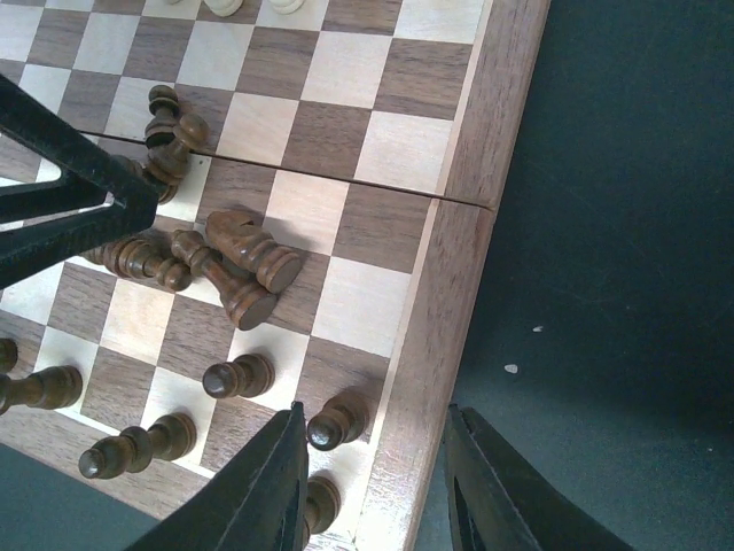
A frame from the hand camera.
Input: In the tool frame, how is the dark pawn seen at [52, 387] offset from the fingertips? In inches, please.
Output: 5.0 in to the left / 1.8 in down / 2.6 in forward
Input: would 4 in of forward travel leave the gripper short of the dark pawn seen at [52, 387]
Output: No
